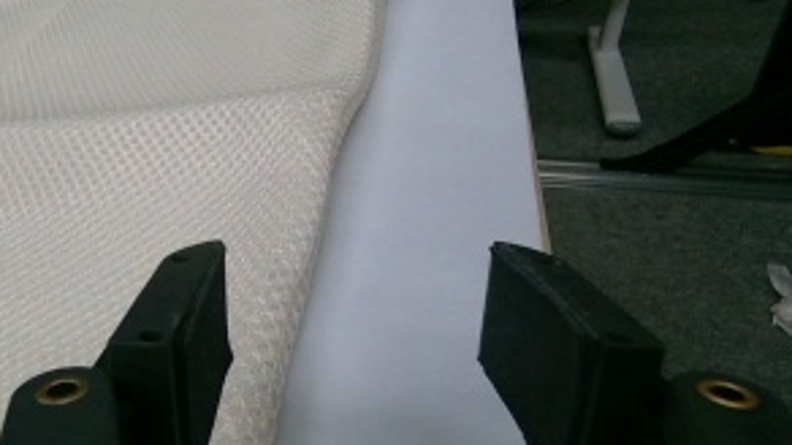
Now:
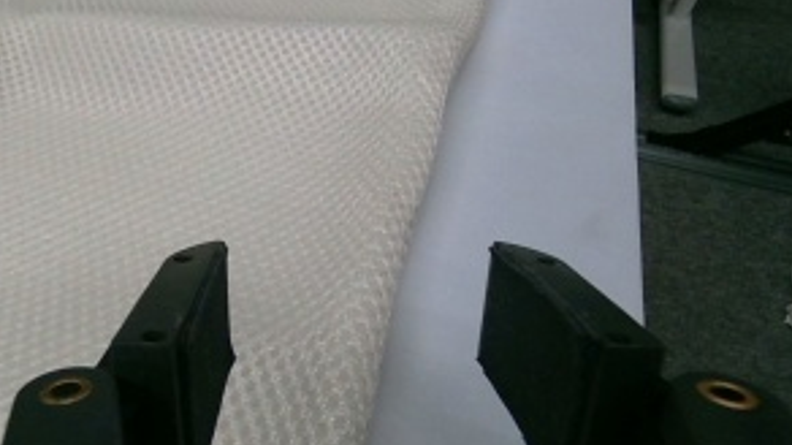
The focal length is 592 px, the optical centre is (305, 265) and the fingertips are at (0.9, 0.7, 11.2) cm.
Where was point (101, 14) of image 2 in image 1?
out of view
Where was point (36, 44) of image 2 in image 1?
out of view
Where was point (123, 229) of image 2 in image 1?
[6, 338]
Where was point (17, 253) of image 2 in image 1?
out of view
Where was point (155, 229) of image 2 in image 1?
[38, 334]
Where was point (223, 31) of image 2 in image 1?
[108, 124]
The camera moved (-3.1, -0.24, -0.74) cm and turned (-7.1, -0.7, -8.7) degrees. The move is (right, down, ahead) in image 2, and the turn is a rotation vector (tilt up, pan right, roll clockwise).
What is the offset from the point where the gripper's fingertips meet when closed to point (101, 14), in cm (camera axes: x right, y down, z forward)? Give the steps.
Same point in image 1: out of view, so can't triangulate
Depth by eye: about 23.2 cm
Right of the camera = (x - centre x) * depth / focal length = (101 - 305) * 23.2 / 592 = -8.0 cm
Down from the camera = (y - centre y) * depth / focal length = (14 - 265) * 23.2 / 592 = -9.8 cm
Offset = (right, down, depth) - fingertips = (-8.0, -9.8, 23.2) - (0.9, 0.7, 11.2) = (-8.9, -10.5, 12.0) cm
Between the fingers? no
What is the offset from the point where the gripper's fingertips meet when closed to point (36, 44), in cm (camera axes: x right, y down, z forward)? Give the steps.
Same point in image 1: out of view, so can't triangulate
Depth by eye: about 22.8 cm
Right of the camera = (x - centre x) * depth / focal length = (36 - 305) * 22.8 / 592 = -10.4 cm
Down from the camera = (y - centre y) * depth / focal length = (44 - 265) * 22.8 / 592 = -8.5 cm
Offset = (right, down, depth) - fingertips = (-10.4, -8.5, 22.8) - (0.9, 0.7, 11.2) = (-11.3, -9.2, 11.6) cm
Between the fingers? no
